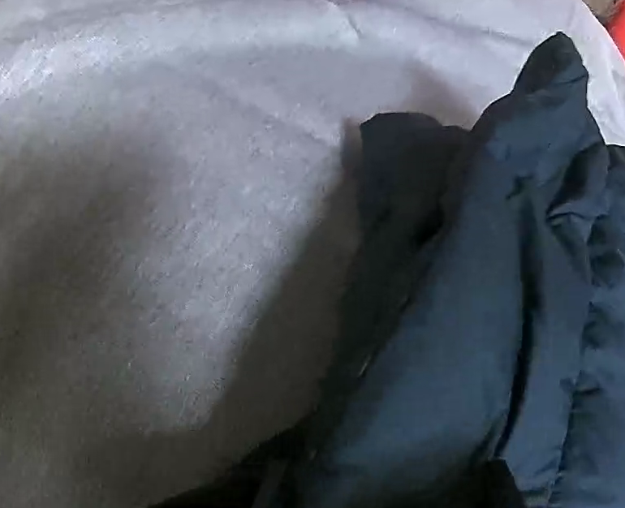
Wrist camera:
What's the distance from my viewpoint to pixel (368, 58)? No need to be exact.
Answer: Roughly 0.29 m from the viewpoint.
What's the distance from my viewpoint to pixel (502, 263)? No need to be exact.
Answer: Roughly 0.14 m from the viewpoint.
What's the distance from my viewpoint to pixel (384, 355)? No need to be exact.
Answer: Roughly 0.12 m from the viewpoint.
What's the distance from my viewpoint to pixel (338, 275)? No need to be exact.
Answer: Roughly 0.19 m from the viewpoint.
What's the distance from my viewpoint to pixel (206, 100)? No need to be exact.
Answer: Roughly 0.21 m from the viewpoint.
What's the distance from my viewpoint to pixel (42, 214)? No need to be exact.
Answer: Roughly 0.16 m from the viewpoint.
